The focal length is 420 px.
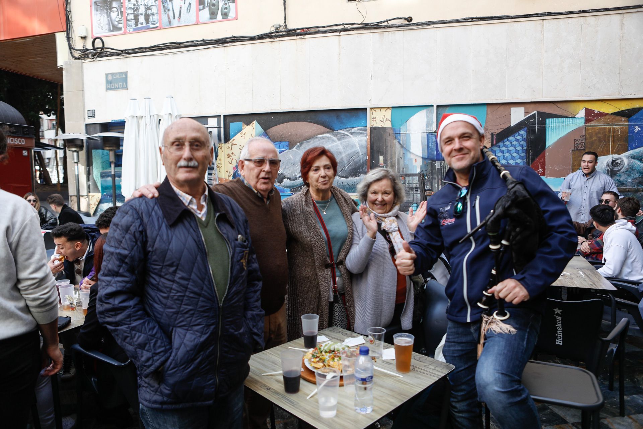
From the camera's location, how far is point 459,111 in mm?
7496

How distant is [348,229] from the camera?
3078 mm

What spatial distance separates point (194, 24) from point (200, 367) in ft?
29.1

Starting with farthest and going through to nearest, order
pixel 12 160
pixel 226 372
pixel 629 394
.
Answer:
pixel 12 160, pixel 629 394, pixel 226 372

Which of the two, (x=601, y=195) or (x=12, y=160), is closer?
(x=601, y=195)

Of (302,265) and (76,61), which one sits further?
(76,61)

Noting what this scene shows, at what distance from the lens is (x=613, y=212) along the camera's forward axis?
4754 millimetres

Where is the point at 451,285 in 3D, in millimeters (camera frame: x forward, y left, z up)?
(2197, -685, -371)

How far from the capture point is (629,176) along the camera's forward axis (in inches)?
277

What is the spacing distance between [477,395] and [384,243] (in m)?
1.20

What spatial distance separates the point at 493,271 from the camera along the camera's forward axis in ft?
6.40

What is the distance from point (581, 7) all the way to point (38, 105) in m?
20.0

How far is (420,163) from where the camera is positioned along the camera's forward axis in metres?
7.81

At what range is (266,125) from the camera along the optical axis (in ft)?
28.1

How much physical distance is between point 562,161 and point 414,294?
5648mm

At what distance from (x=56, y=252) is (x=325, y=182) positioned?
2830 millimetres

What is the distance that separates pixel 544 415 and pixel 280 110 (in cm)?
683

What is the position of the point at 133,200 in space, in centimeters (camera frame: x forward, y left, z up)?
(177, 80, 6)

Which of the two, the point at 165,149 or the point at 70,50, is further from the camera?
the point at 70,50

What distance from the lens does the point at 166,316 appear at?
5.56ft

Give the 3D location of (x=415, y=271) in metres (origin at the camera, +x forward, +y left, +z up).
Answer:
(2.38, -0.53, -0.33)

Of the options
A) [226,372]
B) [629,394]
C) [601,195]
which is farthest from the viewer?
[601,195]

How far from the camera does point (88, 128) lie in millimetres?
9703
